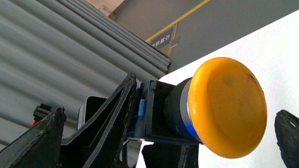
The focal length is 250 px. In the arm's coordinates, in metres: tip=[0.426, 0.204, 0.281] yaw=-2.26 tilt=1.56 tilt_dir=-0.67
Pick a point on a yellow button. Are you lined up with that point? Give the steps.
Yellow button: pixel (229, 108)
Going straight down, the gripper lands at: (178, 125)
Gap right in the image ≈ 0.021 m
Gap up in the image ≈ -0.006 m, after correcting for the viewing angle (in raw pixels, the point is above the landing spot)
Image right, in the arm's axes = (cos(yaw), sin(yaw)) = (cos(-2.26), sin(-2.26)) = (-0.636, -0.772)
Image up, in the arm's axes = (-sin(yaw), cos(yaw)) = (0.772, -0.636)
Move = gap right × image right + gap up × image up = 0.021 × (-0.636, -0.772) + (-0.006) × (0.772, -0.636) = (-0.018, -0.012) m
Target = tip + move = (0.426, 0.204) + (-0.018, -0.012) = (0.408, 0.192) m
Length of the move = √((-0.018)² + (-0.012)²) = 0.022 m
Lined up (within 0.02 m)? 0.022 ≥ 0.02, so no
